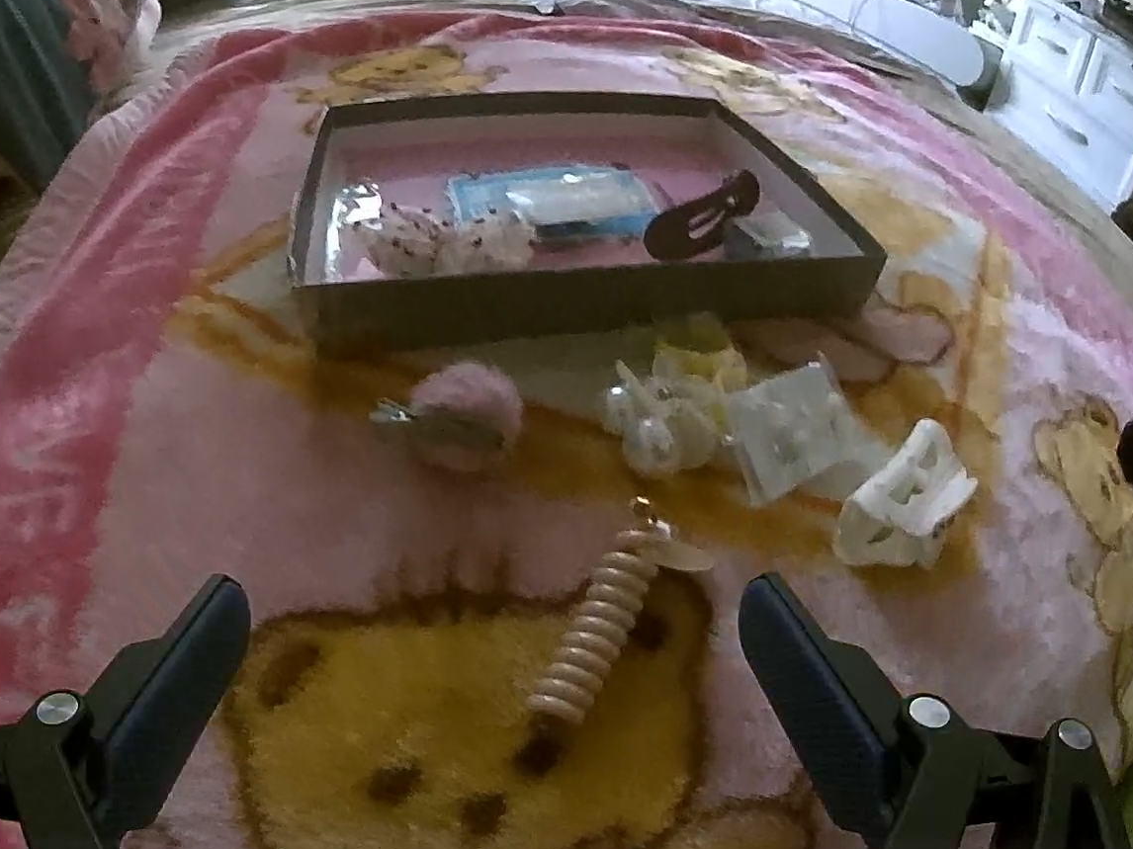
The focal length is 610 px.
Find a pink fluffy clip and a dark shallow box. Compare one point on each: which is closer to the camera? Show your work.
Pink fluffy clip: at (461, 418), depth ≈ 20.5 cm
Dark shallow box: at (686, 146), depth ≈ 41.9 cm
Depths: 20.5 < 41.9
Answer: pink fluffy clip
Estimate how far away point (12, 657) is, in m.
0.162
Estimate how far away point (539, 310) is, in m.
0.261
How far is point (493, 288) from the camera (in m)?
0.247
